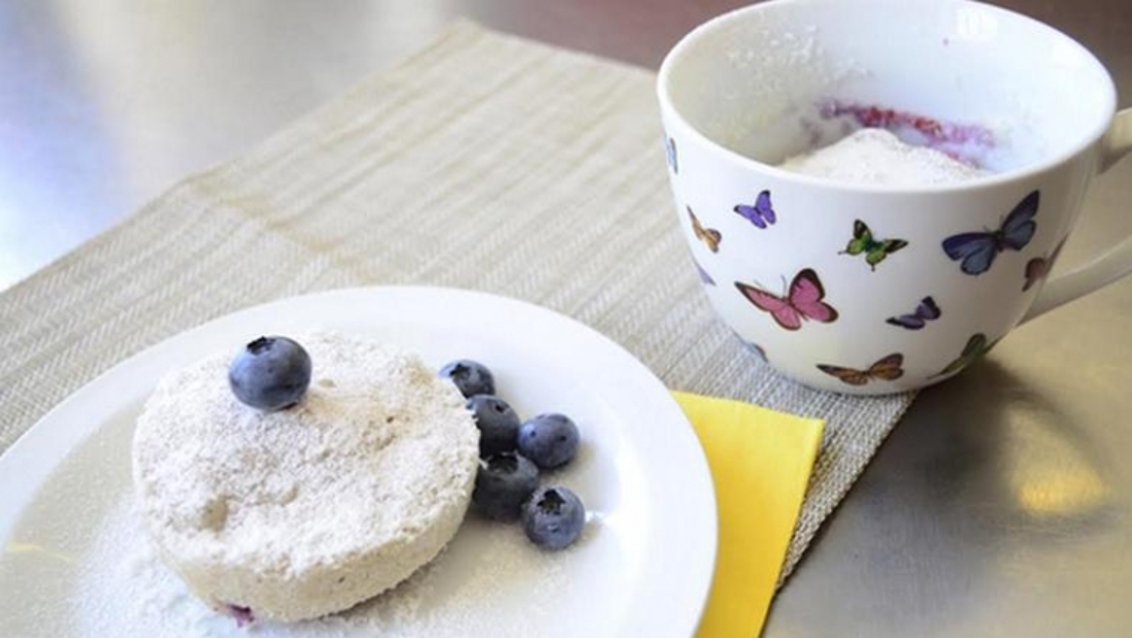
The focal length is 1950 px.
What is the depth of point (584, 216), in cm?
54.0
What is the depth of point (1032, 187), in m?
0.407
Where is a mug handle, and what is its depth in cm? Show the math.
Position in the image: (1104, 261)
Edges: (1066, 303), (1131, 108)
Size in the image = sqrt((1131 - 1066)^2 + (303 - 108)^2) = 206 px
Physical size ≈ 4.7 cm
Distance from the camera = focal length * physical size / size in the image = 1950 * 4.7 / 206 = 44.5 cm
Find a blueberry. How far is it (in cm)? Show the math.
Position in the image: (270, 373)
Edges: (228, 384), (309, 363)
Size in the image = sqrt((309 - 228)^2 + (384 - 363)^2) = 84 px
Physical size ≈ 1.7 cm
Distance from the camera = focal length * physical size / size in the image = 1950 * 1.7 / 84 = 39.5 cm
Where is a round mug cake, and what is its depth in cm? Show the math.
Position in the image: (304, 481)
Edges: (140, 508), (478, 448)
Size in the image = sqrt((478 - 140)^2 + (508 - 448)^2) = 343 px
Physical size ≈ 7.0 cm
Distance from the camera = focal length * physical size / size in the image = 1950 * 7.0 / 343 = 39.8 cm
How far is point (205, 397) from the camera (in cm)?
41.0
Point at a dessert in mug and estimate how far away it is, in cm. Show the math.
Position in the image: (881, 162)
Edges: (783, 162), (986, 172)
Size in the image = sqrt((986 - 783)^2 + (172 - 162)^2) = 203 px
Physical size ≈ 4.8 cm
Distance from the camera = focal length * physical size / size in the image = 1950 * 4.8 / 203 = 46.1 cm
